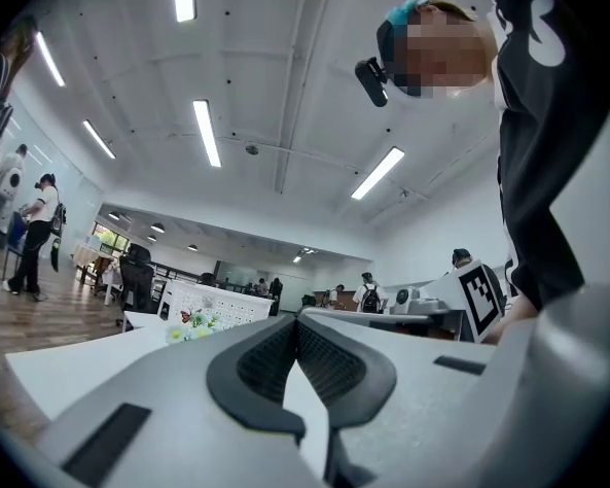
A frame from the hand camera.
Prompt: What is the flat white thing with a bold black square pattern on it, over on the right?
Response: A fiducial marker tag

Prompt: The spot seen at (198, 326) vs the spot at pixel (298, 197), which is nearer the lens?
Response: spot seen at (198, 326)

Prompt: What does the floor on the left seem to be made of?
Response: Wood or wood-look planks

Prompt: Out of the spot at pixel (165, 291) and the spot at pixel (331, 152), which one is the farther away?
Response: spot at pixel (331, 152)

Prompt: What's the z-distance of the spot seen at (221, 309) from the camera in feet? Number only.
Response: 1.4

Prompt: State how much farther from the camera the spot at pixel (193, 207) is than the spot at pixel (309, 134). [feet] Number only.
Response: 2.8

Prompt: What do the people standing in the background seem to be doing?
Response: Working at tables or stations

